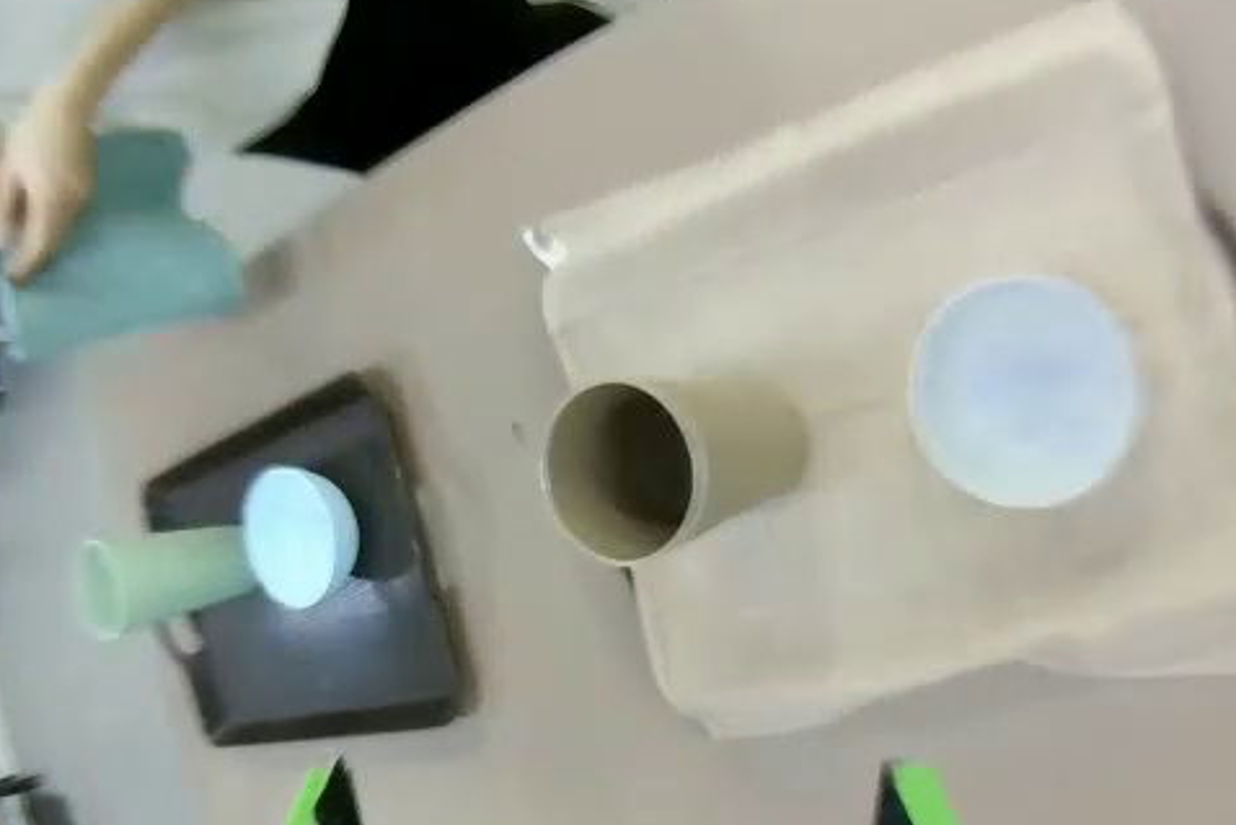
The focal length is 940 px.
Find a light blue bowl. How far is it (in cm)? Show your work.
Pixel: (298, 518)
Opposite edges: (299, 469), (299, 609)
Span in pixels = 609 − 469 = 140 px
Real span ≈ 11.4 cm
Depth = focal length × real span / span in pixels = 940 × 11.4 / 140 = 76.5 cm
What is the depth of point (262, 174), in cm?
205.1
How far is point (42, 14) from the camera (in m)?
0.548
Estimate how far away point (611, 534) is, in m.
0.458
